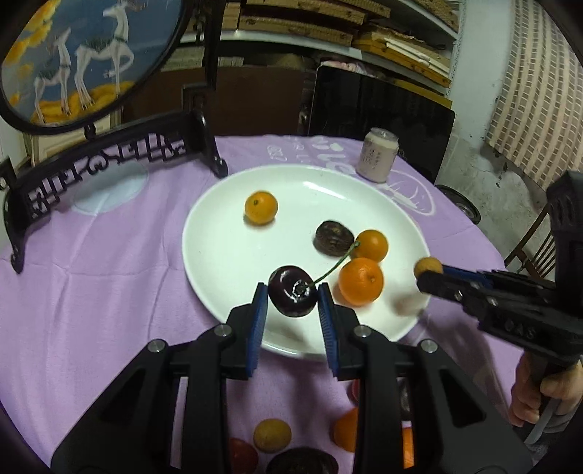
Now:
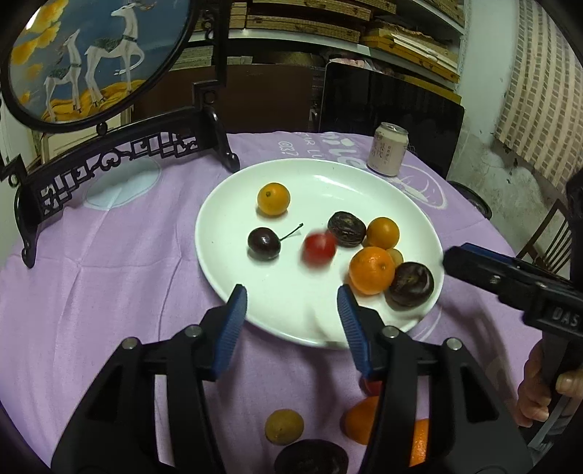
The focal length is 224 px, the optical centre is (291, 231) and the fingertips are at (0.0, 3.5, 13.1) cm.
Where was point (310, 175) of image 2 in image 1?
[298, 182]
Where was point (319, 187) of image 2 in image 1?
[307, 194]
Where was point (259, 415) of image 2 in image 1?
[249, 424]
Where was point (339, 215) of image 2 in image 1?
[327, 224]
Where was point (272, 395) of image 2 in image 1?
[262, 404]
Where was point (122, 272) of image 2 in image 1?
[110, 281]
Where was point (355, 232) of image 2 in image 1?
[343, 242]
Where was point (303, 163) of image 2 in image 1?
[292, 170]
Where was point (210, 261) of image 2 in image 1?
[197, 271]
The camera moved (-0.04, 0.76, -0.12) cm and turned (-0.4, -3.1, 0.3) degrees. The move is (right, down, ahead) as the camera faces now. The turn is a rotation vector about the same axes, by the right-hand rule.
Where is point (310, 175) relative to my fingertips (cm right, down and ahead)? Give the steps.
Match in image 1: (298, 182)
Lens distortion: small
With the camera's turn undone = (298, 182) rotated by (0.4, 3.1, -0.3) degrees = (310, 180)
Shift in y = 180 - 175 = 5 px, too small to triangulate
Estimated depth ~ 30.5 cm
Right of the camera ~ 2.7 cm
Down from the camera ~ -7.9 cm
From the fingertips = (right, down, depth) - fingertips = (2.7, -7.9, 30.5) - (0.0, 3.5, 13.1) = (2.7, -11.4, 17.4) cm
Would closing now pinch that exact spot? no
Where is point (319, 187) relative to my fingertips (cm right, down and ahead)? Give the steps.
Match in image 1: (307, 194)
Lens distortion: small
With the camera's turn undone = (307, 194) rotated by (0.4, 3.1, -0.3) degrees = (319, 192)
Shift in y = 192 - 187 = 5 px, too small to triangulate
Estimated depth ~ 30.0 cm
Right of the camera ~ 3.9 cm
Down from the camera ~ -6.0 cm
From the fingertips = (right, down, depth) - fingertips = (3.9, -6.0, 30.0) - (0.0, 3.5, 13.1) = (3.9, -9.5, 16.9) cm
Would closing now pinch that exact spot? no
